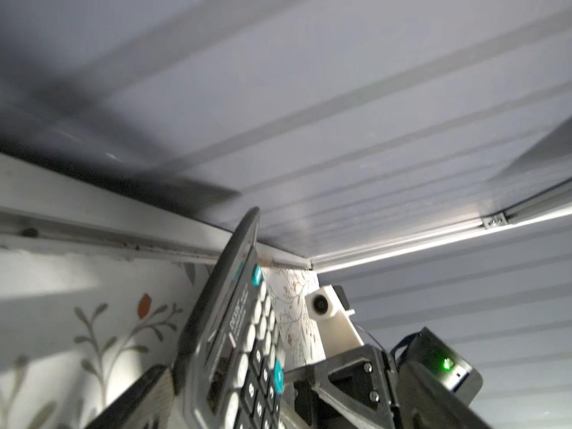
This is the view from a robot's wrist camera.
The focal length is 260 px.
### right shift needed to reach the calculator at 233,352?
nope

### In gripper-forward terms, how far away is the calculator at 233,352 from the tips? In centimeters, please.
2.6 centimeters

